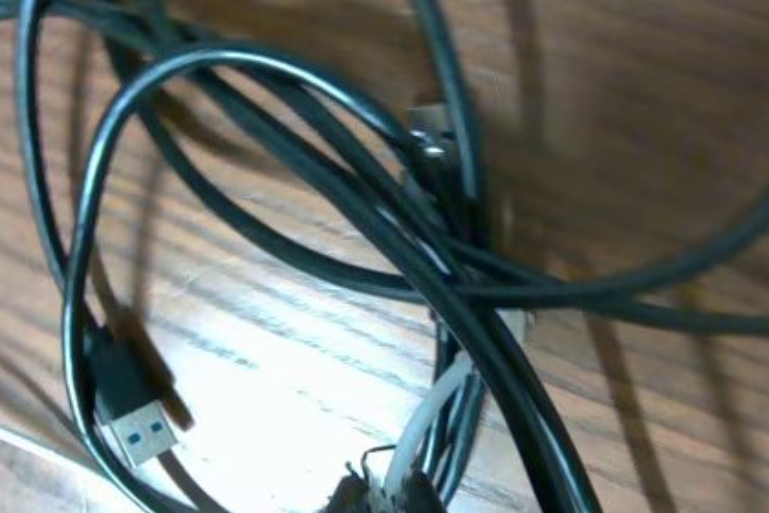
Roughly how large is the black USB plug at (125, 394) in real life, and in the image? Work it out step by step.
Real span ≈ 3.4 cm
Edges: (91, 333), (158, 453)
Span in pixels = √((158 − 91)² + (453 − 333)²) = 137 px
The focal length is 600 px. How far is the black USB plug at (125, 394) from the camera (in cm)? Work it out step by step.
Depth = focal length × real span ÷ span in pixels = 600 × 3.4 ÷ 137 = 14.9 cm
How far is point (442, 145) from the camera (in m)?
0.125
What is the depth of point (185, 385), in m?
0.151
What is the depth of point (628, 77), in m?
0.118
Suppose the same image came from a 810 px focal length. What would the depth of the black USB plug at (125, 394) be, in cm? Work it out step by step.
Depth = focal length × real span ÷ span in pixels = 810 × 3.4 ÷ 137 = 20.1 cm
